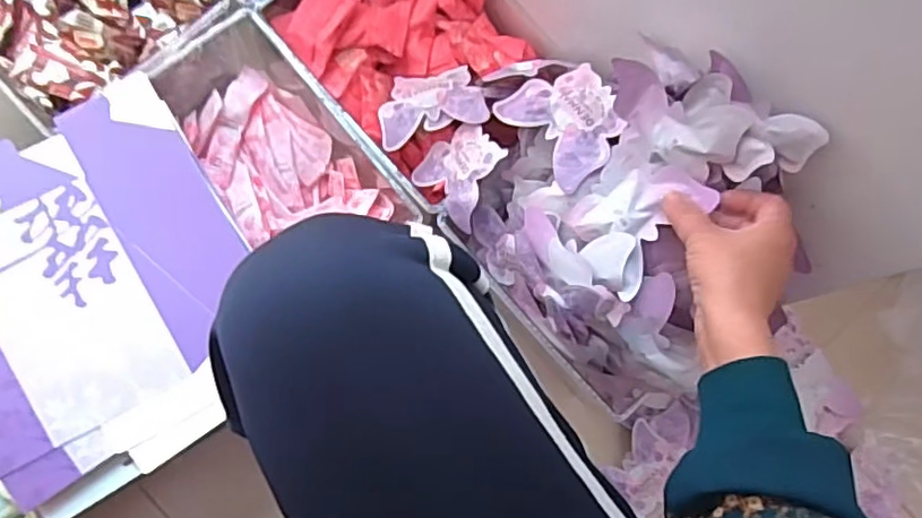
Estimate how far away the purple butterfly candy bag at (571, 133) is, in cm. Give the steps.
Endpoints: (527, 79), (603, 166)
Physical span ≈ 9.3 cm
Span in pixels = sqrt((603 - 527)^2 + (166 - 79)^2) = 116 px
Focal length ≈ 670 px
Distance = focal length * physical span / span in pixels = 670 * 9.3 / 116 = 53.7 cm
